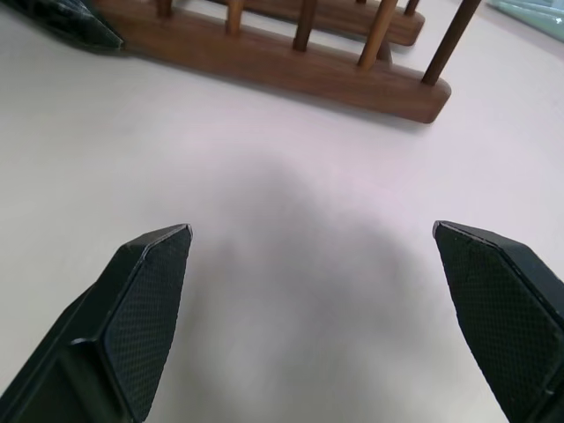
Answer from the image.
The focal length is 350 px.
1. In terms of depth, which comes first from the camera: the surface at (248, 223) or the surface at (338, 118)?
surface at (248, 223)
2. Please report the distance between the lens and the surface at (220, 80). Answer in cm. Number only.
20.3
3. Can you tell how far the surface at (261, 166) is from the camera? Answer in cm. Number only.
16.8
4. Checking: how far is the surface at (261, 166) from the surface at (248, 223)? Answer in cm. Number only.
3.4
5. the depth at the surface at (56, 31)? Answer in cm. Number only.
19.0
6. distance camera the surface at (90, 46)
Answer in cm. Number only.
19.2
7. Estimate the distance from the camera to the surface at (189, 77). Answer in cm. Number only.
19.9
